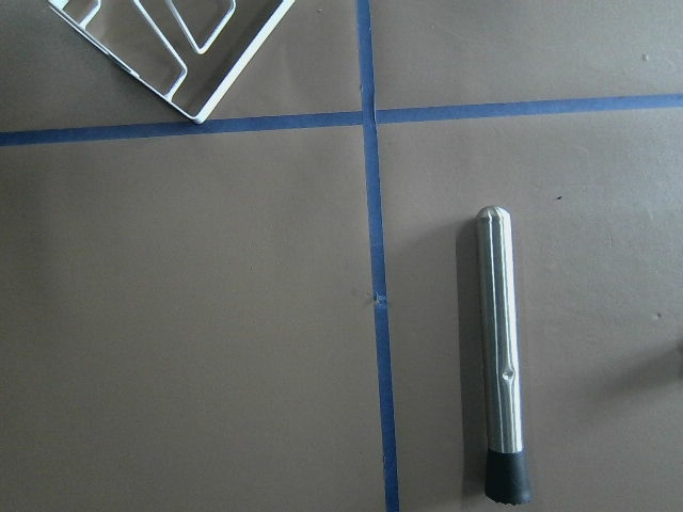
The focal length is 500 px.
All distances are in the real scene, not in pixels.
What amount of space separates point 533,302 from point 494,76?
0.553 ft

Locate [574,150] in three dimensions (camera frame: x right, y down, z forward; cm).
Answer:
(17.1, -8.0, 36.5)

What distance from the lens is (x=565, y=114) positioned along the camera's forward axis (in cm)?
36.4

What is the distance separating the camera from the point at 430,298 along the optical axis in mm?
366

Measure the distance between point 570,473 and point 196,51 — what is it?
0.414 meters

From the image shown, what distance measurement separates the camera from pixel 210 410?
36.4 centimetres

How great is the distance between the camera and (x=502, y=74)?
36.3cm

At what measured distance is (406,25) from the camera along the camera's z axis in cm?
36.0

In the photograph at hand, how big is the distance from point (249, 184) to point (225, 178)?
0.017 metres

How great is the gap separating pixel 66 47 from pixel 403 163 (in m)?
0.257

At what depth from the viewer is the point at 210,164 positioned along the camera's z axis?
0.360 metres

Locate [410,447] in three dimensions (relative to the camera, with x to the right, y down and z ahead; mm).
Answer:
(51, 140, 368)

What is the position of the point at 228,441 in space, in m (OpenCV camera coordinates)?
(-0.083, 0.134, 0.365)

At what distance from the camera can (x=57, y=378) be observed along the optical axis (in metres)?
0.360

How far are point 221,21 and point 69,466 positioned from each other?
341 millimetres

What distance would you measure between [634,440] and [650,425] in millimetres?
16

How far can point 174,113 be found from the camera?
357mm

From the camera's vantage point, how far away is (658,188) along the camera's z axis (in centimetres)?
36.7
